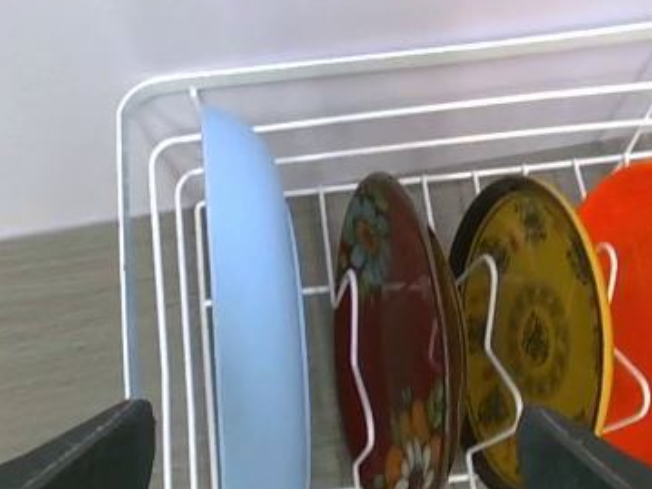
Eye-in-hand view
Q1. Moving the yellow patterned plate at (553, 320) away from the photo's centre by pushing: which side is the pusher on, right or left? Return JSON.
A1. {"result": "left"}

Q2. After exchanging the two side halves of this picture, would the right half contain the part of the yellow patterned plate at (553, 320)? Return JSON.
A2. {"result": "no"}

